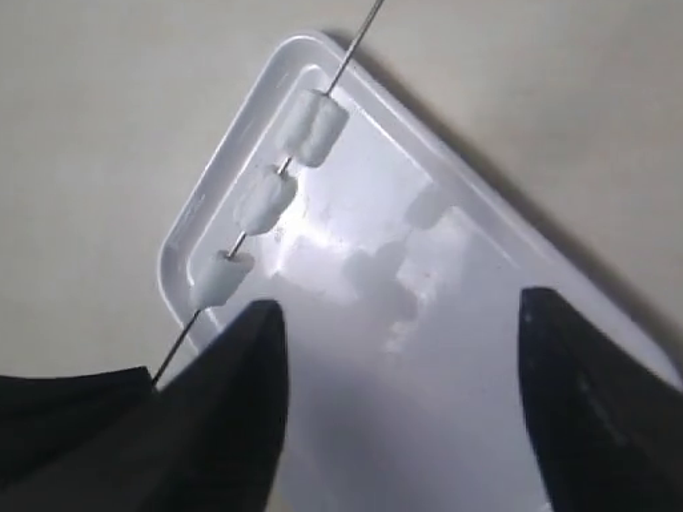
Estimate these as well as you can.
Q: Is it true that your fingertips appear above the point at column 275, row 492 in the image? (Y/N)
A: Y.
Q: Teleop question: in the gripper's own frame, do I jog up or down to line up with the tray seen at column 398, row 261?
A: Down.
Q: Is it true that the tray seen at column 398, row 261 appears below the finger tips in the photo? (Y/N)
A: N.
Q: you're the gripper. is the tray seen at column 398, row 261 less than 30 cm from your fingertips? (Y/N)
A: Y.
